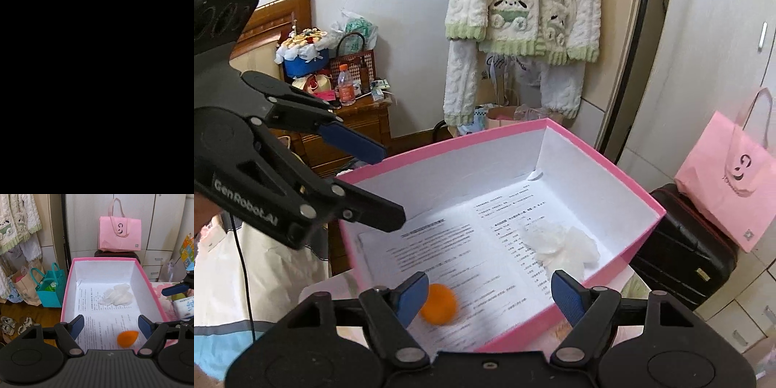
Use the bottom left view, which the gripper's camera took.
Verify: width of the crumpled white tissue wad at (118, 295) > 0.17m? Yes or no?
no
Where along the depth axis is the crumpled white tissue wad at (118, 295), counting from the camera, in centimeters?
39.4cm
